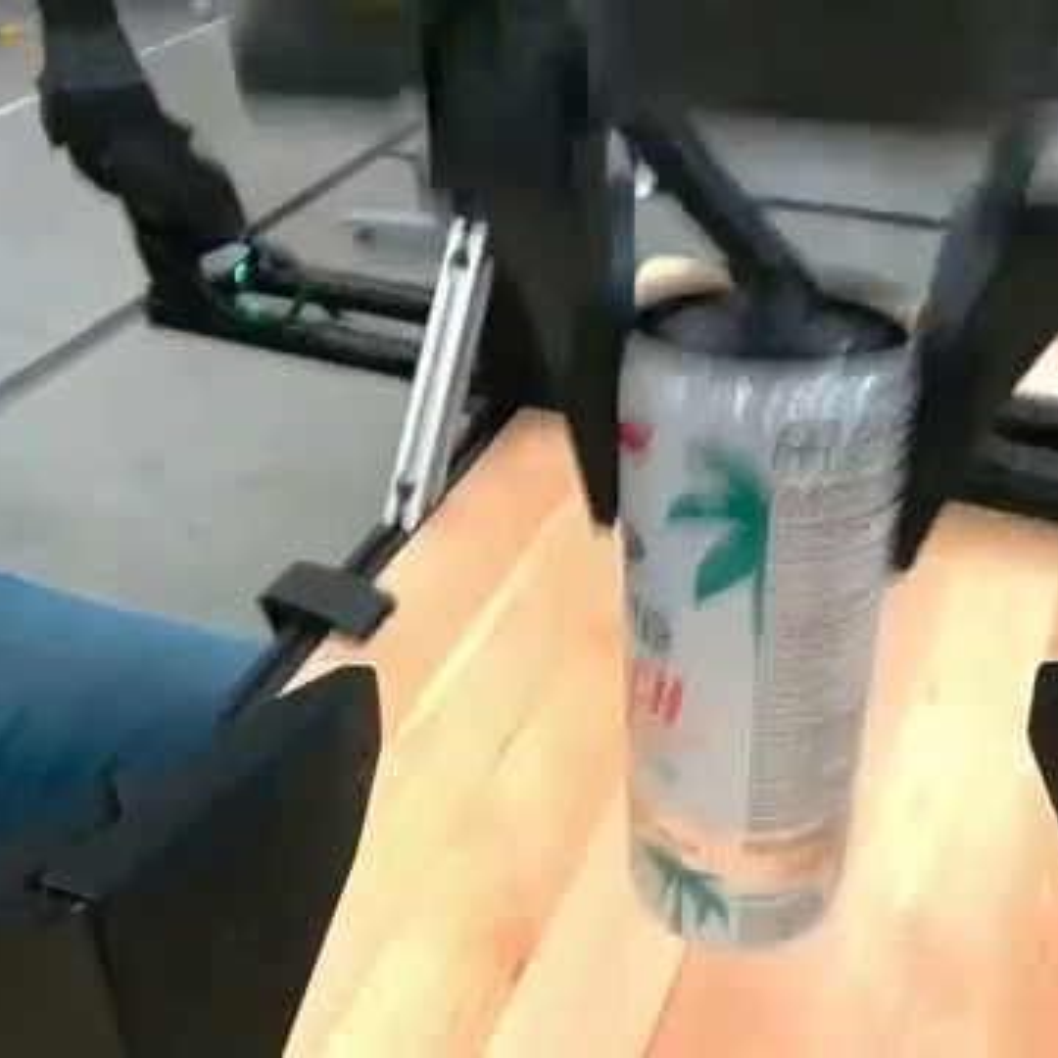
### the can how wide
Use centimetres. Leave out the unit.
5.1

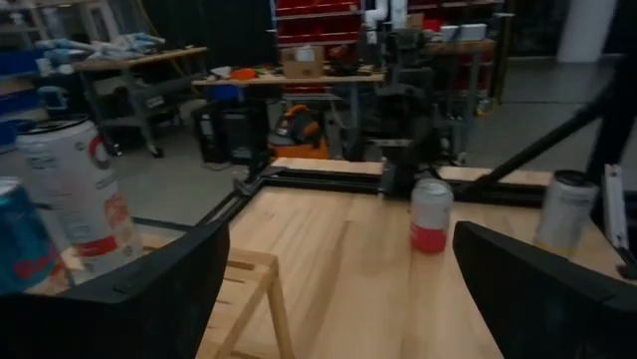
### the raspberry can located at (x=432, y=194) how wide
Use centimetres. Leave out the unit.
6.2

